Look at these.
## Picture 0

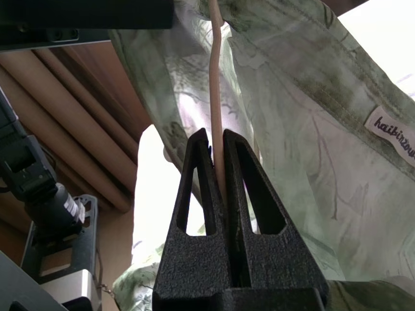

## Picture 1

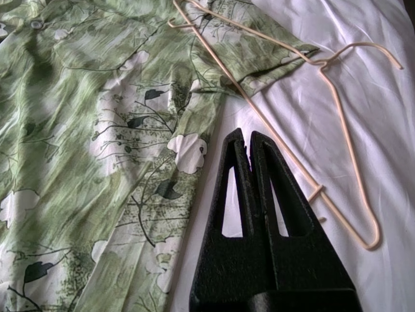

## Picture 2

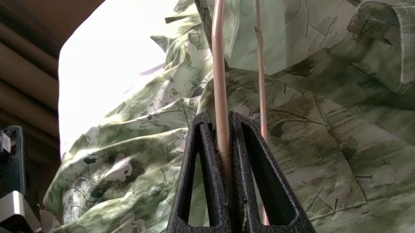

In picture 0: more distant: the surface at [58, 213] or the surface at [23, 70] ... The surface at [23, 70].
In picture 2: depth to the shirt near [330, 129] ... 12.7 inches.
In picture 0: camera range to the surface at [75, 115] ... 54.3 inches.
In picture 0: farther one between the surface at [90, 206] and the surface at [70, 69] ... The surface at [70, 69].
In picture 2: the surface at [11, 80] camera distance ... 56.0 inches.
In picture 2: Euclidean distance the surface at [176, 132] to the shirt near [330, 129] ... 7.4 inches.
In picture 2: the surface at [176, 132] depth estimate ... 16.8 inches.
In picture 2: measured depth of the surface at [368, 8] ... 10.9 inches.
